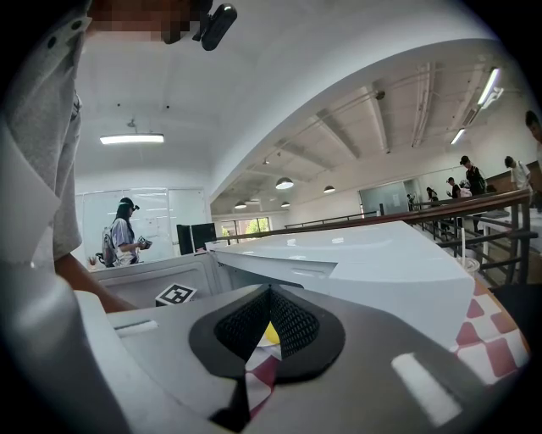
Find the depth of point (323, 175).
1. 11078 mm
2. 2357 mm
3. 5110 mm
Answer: 3. 5110 mm
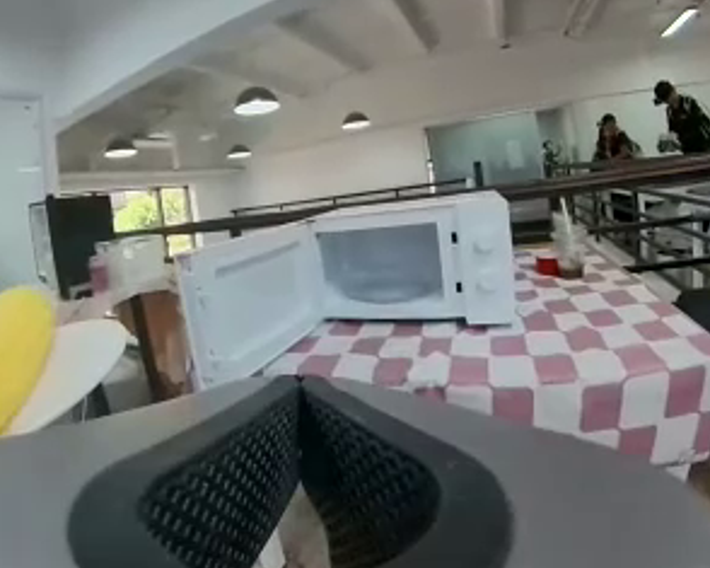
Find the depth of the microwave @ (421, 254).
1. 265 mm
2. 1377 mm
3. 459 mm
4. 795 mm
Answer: 4. 795 mm
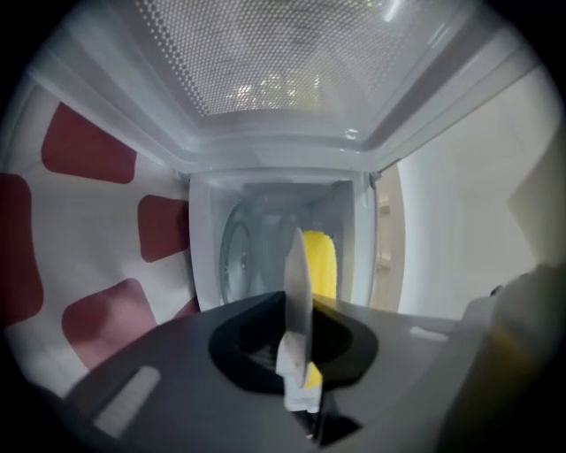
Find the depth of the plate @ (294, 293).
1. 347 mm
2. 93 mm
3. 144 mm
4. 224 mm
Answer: 2. 93 mm
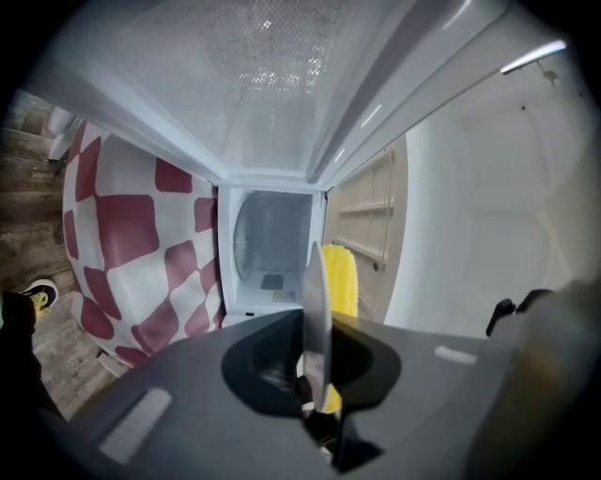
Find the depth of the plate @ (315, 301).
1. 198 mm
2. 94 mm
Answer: 2. 94 mm
